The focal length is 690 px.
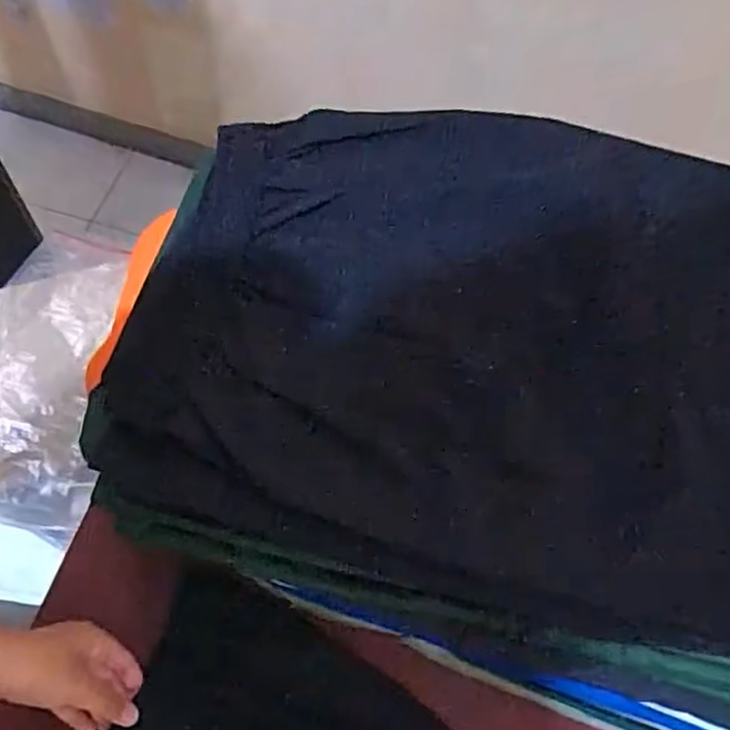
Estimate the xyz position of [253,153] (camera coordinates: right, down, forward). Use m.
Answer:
(-0.086, -0.159, 0.512)

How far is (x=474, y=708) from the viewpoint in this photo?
50.9 centimetres

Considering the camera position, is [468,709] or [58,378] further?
[58,378]

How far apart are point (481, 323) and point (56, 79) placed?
1.384 metres

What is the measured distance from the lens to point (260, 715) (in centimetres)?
50.7

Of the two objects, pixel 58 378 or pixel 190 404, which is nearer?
pixel 190 404

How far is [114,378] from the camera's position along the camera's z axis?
439mm

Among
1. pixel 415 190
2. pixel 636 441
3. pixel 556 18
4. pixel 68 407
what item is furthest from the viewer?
pixel 556 18

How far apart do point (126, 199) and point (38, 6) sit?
448 mm

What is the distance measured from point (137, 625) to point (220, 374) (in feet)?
0.705

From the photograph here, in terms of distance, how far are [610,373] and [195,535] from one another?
0.882 feet

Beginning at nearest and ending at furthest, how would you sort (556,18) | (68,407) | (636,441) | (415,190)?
(636,441) → (415,190) → (68,407) → (556,18)

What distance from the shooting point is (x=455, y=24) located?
1329mm

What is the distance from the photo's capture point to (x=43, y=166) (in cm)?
167.4

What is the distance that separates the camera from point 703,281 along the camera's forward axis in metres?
0.427

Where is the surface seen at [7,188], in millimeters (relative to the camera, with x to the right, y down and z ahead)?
(-561, -276, 1035)

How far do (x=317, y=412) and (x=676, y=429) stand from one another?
0.676 ft

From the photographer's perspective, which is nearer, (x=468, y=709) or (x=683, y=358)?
(x=683, y=358)

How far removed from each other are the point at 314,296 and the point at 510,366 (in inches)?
5.25

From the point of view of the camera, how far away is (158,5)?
1208 millimetres

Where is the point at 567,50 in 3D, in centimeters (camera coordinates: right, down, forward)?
(38.2, -60.6, 136.0)

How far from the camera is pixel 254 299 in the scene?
18.00 inches

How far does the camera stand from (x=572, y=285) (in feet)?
1.437
